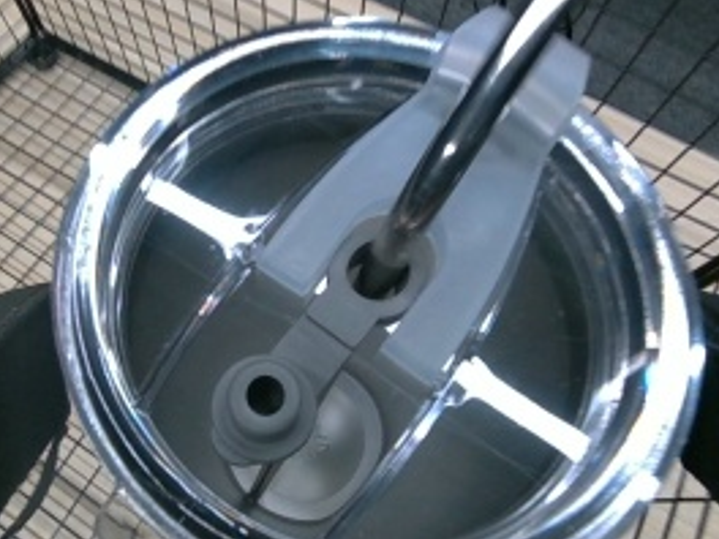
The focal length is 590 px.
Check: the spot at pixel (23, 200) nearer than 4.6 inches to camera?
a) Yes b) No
b

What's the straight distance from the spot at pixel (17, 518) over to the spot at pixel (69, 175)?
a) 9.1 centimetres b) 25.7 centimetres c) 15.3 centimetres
c

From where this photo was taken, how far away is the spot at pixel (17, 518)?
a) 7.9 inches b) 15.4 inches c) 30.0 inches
a

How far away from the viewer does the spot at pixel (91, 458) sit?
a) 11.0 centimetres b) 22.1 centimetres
b

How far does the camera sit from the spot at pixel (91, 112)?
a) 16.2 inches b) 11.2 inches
b

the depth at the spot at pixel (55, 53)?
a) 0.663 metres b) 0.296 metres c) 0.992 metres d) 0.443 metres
b

